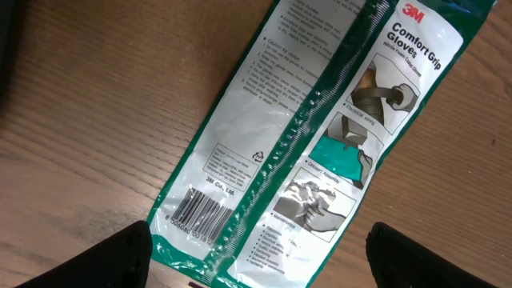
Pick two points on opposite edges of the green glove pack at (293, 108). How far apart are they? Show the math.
Real span ≈ 12.4 cm
Edges: (236, 71), (378, 165)
Span in pixels = √((378 - 236)² + (165 - 71)²) = 170 px
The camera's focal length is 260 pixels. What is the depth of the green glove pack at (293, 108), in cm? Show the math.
Distance = focal length × real span / span in pixels = 260 × 12.4 / 170 = 19.0 cm
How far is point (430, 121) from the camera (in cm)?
21.3
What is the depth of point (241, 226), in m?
0.19
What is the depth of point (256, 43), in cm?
17.9
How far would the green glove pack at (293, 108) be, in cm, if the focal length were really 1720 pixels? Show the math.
Distance = focal length × real span / span in pixels = 1720 × 12.4 / 170 = 125.5 cm
